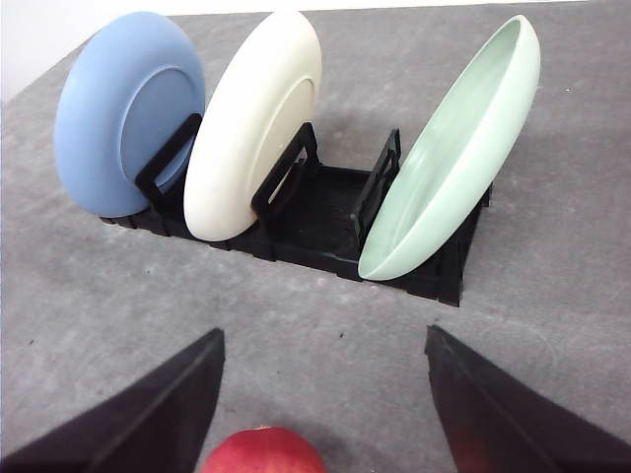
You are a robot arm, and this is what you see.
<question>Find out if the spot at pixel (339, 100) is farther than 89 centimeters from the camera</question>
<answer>No.</answer>
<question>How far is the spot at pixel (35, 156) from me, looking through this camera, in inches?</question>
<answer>25.6 inches.</answer>
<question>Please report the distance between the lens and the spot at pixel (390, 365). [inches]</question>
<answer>12.9 inches.</answer>
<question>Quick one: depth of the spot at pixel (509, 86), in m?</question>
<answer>0.224 meters.</answer>
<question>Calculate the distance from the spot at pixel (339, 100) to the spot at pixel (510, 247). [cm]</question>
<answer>29.6 centimeters.</answer>
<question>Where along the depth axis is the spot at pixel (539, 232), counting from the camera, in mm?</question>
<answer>369 millimeters.</answer>
